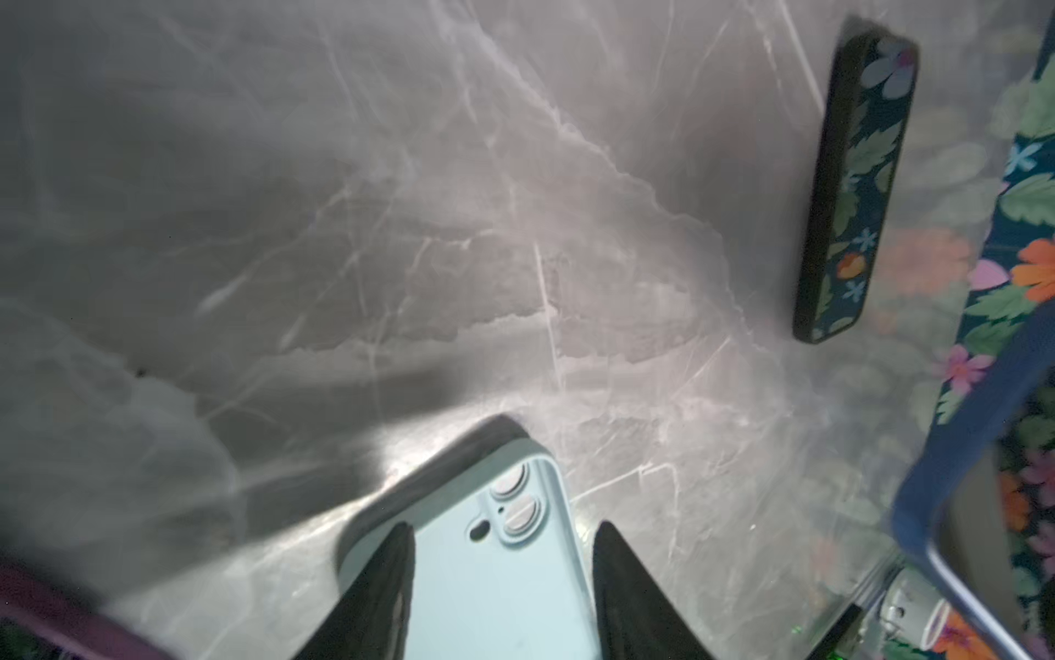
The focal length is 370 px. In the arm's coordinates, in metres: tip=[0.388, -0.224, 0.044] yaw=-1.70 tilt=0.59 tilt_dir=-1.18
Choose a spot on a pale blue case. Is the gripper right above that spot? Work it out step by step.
Pale blue case: pixel (500, 601)
Spot straight below the gripper: (460, 491)
Offset right in the picture ≈ 0.020 m
Offset up in the picture ≈ -0.057 m
Picture right, in the arm's axes = (cos(yaw), sin(yaw)) = (cos(-1.70), sin(-1.70)) = (-0.129, -0.992)
Picture up, in the arm's axes = (-sin(yaw), cos(yaw)) = (0.992, -0.129)
Move = offset right * picture right + offset up * picture up = 0.020 * (-0.129, -0.992) + (-0.057) * (0.992, -0.129) = (-0.059, -0.012) m
New position = tip + move = (0.388, -0.224) + (-0.059, -0.012) = (0.329, -0.236) m
Length of the move = sqrt((-0.059)^2 + (-0.012)^2) = 0.060 m
Lined up (within 0.02 m)? 0.060 >= 0.02, so no
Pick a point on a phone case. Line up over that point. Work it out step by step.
Phone case: pixel (877, 60)
Spot straight below the gripper: (460, 491)
Offset right in the picture ≈ 0.219 m
Offset up in the picture ≈ 0.159 m
Picture right, in the arm's axes = (cos(yaw), sin(yaw)) = (cos(-1.70), sin(-1.70)) = (-0.129, -0.992)
Picture up, in the arm's axes = (-sin(yaw), cos(yaw)) = (0.992, -0.129)
Move = offset right * picture right + offset up * picture up = 0.219 * (-0.129, -0.992) + 0.159 * (0.992, -0.129) = (0.129, -0.238) m
New position = tip + move = (0.388, -0.224) + (0.129, -0.238) = (0.517, -0.462) m
Length of the move = sqrt(0.129^2 + (-0.238)^2) = 0.271 m
Lined up to begin with (within 0.02 m)? 0.271 >= 0.02, so no
